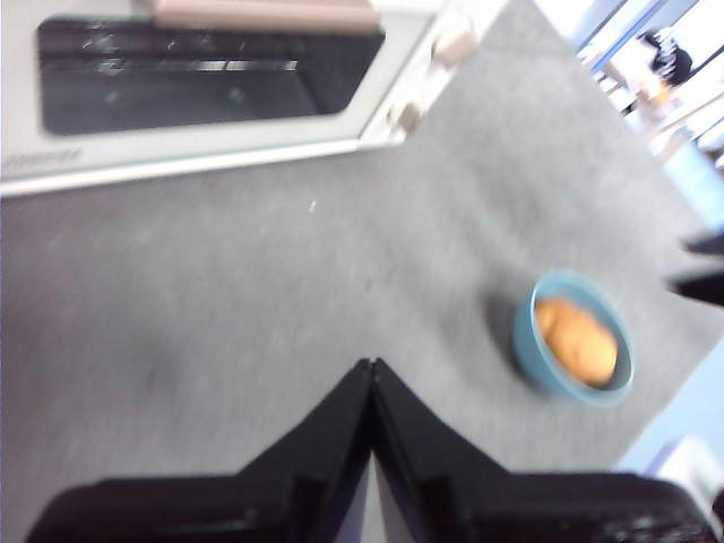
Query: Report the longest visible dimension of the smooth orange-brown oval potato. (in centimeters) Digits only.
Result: 8.9
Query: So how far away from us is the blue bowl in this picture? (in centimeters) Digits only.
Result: 44.7
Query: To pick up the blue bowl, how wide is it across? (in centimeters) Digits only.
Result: 12.1
